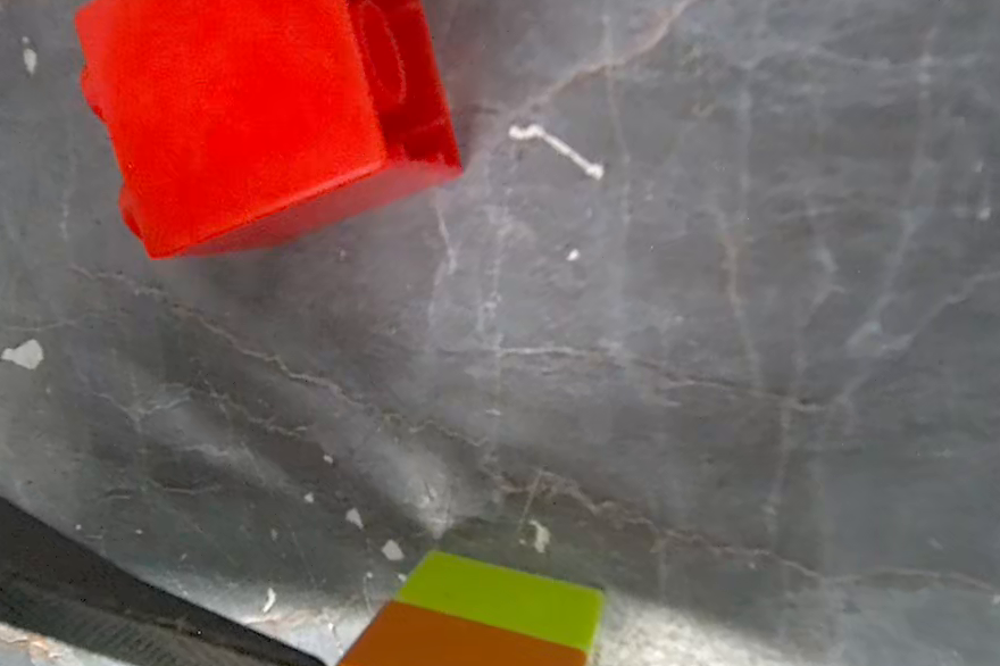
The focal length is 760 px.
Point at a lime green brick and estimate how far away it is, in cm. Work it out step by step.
Position in the image: (552, 610)
Endpoints: (413, 572), (598, 623)
Apparent size = √((598 - 413)² + (623 - 572)²) = 192 px
Real size ≈ 3.1 cm
Depth = focal length · real size / apparent size = 760 · 3.1 / 192 = 12.3 cm
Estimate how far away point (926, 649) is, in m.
0.112
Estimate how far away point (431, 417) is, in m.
0.131
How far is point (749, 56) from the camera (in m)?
0.103
